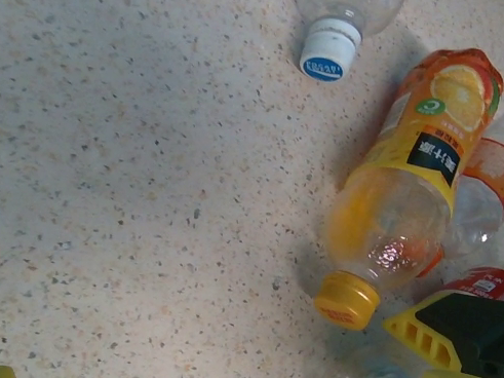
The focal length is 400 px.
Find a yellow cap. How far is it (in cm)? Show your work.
Position in the image: (346, 299)
Edges: (321, 287), (373, 313)
Apparent size = √((373 - 321)² + (313 - 287)²) = 58 px
Real size ≈ 2.8 cm
Distance from the camera = focal length × real size / apparent size = 400 × 2.8 / 58 = 19.3 cm
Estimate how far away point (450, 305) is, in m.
0.21
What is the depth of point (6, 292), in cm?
16.3
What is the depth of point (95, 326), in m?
0.18
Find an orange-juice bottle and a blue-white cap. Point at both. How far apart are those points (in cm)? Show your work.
Orange-juice bottle: pixel (391, 212), depth ≈ 21.1 cm
Blue-white cap: pixel (332, 42), depth ≈ 22.6 cm
Offset across the image ≈ 10.1 cm
Depth offset = 22.6 - 21.1 = 1.5 cm
Straight-line distance = √(offset across the image² + depth offset²) = √(10.1² + 1.5²) = 10.2 cm
